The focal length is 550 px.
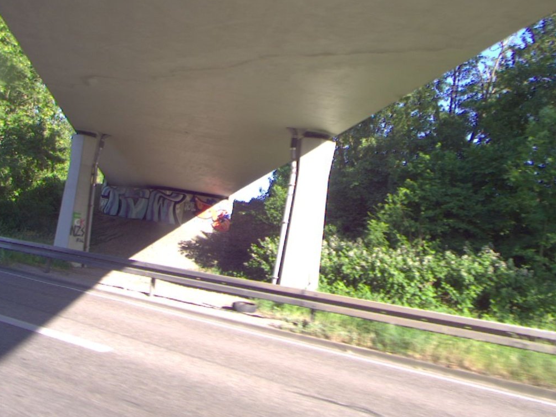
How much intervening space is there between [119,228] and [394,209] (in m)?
19.4

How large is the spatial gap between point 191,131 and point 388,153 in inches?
592

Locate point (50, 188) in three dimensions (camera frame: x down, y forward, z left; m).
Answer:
(-1.24, 33.52, 14.32)

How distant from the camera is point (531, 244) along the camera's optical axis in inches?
774

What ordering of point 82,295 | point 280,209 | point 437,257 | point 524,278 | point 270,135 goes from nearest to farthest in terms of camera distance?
point 82,295 < point 270,135 < point 524,278 < point 437,257 < point 280,209

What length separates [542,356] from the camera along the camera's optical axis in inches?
317

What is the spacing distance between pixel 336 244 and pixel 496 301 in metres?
6.52

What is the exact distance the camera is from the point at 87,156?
19635 millimetres

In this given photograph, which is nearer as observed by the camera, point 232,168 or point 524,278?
point 524,278

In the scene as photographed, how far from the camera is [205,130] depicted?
55.5 ft

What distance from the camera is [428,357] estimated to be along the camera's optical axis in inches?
332

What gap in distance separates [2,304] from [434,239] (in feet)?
59.0

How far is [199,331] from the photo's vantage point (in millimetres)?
8784

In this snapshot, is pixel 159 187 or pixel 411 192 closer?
pixel 411 192

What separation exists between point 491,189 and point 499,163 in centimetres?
103

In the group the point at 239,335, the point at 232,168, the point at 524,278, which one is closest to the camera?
the point at 239,335

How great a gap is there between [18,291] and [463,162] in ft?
67.9

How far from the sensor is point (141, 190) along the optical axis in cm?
3577

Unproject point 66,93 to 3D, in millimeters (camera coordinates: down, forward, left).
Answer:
(-3015, 14673, 5760)

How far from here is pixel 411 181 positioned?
24.1 meters

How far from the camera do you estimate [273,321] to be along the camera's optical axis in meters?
10.2

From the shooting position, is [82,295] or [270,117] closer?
[82,295]

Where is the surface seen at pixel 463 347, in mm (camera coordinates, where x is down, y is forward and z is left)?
(2066, 8580, -2844)
